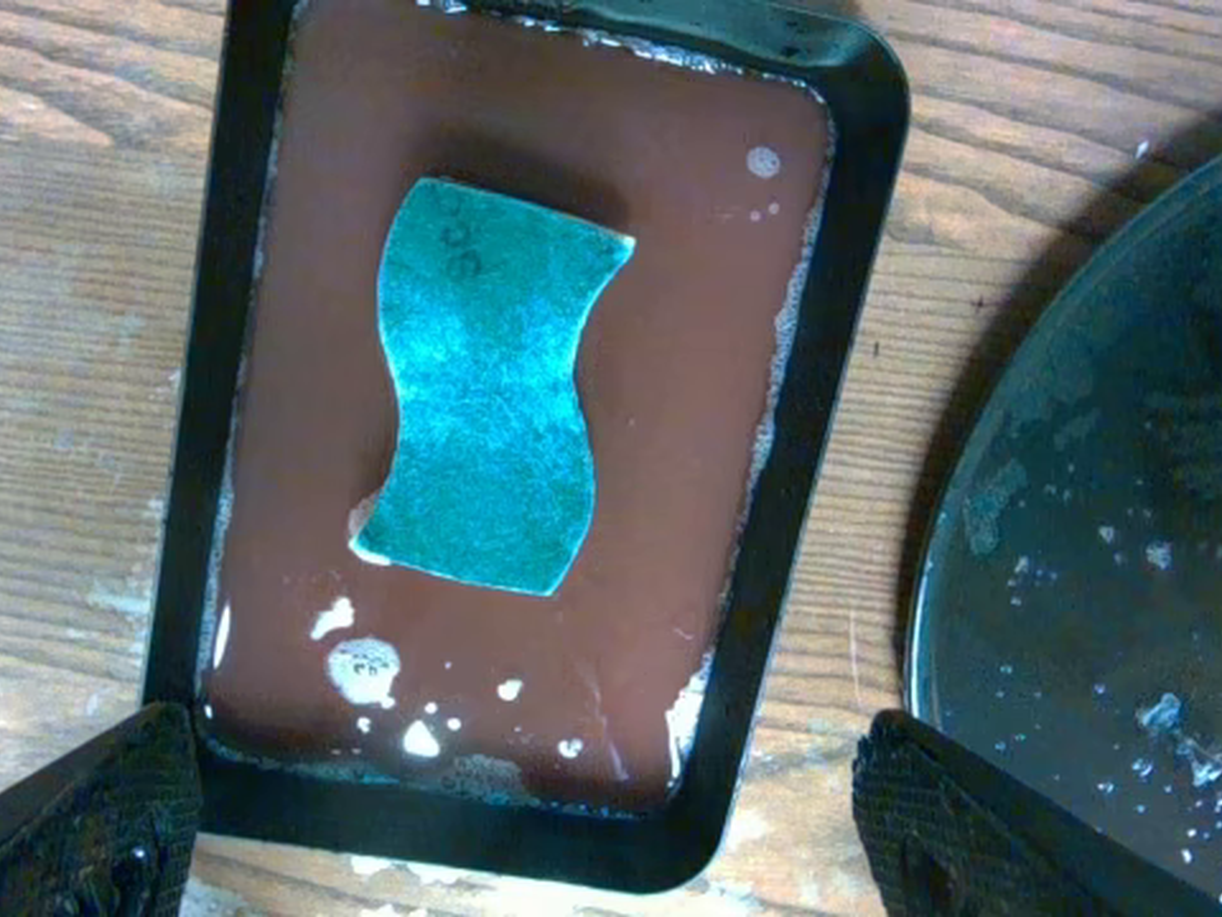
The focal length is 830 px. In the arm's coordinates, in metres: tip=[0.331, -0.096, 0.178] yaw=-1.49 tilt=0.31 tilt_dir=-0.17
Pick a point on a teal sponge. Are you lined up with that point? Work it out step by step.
Teal sponge: pixel (482, 383)
Spot straight below the gripper: (483, 492)
Error right in the picture ≈ 0.000 m
Error up in the picture ≈ 0.033 m
Picture right, in the arm's axes = (cos(yaw), sin(yaw)) = (cos(-1.49), sin(-1.49)) = (0.081, -0.997)
Picture up, in the arm's axes = (-sin(yaw), cos(yaw)) = (0.997, 0.081)
Move = error right × picture right + error up × picture up = 0.000 × (0.081, -0.997) + 0.033 × (0.997, 0.081) = (0.033, 0.003) m
Goal = tip + move = (0.331, -0.096) + (0.033, 0.003) = (0.364, -0.093) m
Length of the move = √(0.033² + 0.003²) = 0.033 m
Lined up (within 0.02 m)? 0.033 ≥ 0.02, so no
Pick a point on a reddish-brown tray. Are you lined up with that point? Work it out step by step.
Reddish-brown tray: pixel (217, 383)
Spot straight below the gripper: (483, 492)
Error right in the picture ≈ -0.080 m
Error up in the picture ≈ 0.032 m
Picture right, in the arm's axes = (cos(yaw), sin(yaw)) = (cos(-1.49), sin(-1.49)) = (0.081, -0.997)
Picture up, in the arm's axes = (-sin(yaw), cos(yaw)) = (0.997, 0.081)
Move = error right × picture right + error up × picture up = -0.080 × (0.081, -0.997) + 0.032 × (0.997, 0.081) = (0.025, 0.082) m
Goal = tip + move = (0.331, -0.096) + (0.025, 0.082) = (0.356, -0.014) m
Length of the move = √(0.025² + 0.082²) = 0.086 m
Lined up (within 0.02 m)? 0.086 ≥ 0.02, so no
